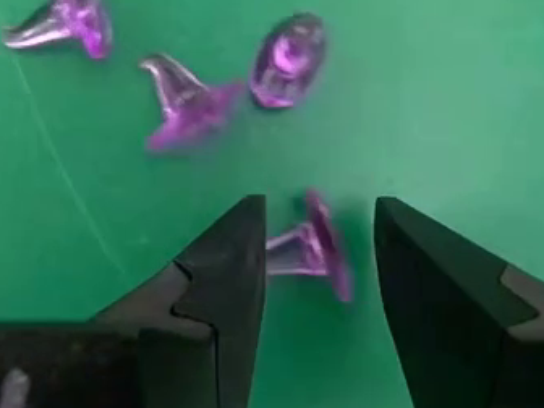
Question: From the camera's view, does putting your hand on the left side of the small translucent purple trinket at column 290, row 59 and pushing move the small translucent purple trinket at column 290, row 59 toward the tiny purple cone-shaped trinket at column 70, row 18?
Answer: No

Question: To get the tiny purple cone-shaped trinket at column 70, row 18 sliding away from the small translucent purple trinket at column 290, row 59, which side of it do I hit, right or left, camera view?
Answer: Right

